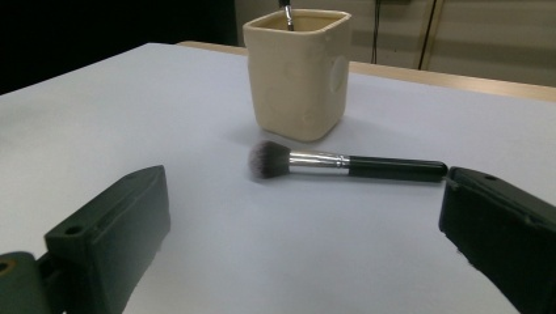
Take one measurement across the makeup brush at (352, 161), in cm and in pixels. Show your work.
Physical span ≈ 15.9 cm
Opposite edges: (249, 159), (443, 163)
Span in the image = sqrt((443 - 249)^2 + (163 - 159)^2) = 194 px
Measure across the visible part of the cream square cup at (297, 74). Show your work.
Physical span ≈ 9.4 cm
Opposite edges: (250, 72), (347, 77)
Span in the image = sqrt((347 - 250)^2 + (77 - 72)^2) = 97 px
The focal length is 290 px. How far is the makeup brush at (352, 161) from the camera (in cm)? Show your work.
Depth = focal length * physical span / span in the image = 290 * 15.9 / 194 = 23.8 cm
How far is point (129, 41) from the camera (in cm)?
106.7
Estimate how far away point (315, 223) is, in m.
0.209
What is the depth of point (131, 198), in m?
0.071
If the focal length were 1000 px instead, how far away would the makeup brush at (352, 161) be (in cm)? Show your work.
Depth = focal length * physical span / span in the image = 1000 * 15.9 / 194 = 82.0 cm
